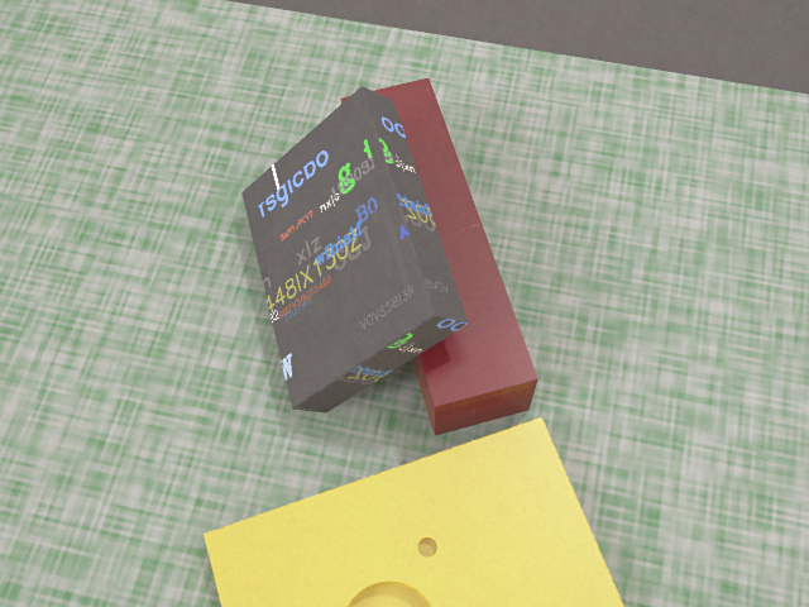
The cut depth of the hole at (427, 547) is 3 millimeters.
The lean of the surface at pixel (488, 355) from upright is 90°.
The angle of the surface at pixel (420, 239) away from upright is 42°.
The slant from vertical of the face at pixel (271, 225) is 48°.
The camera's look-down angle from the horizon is 64°.
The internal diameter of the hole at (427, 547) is 7 millimeters.
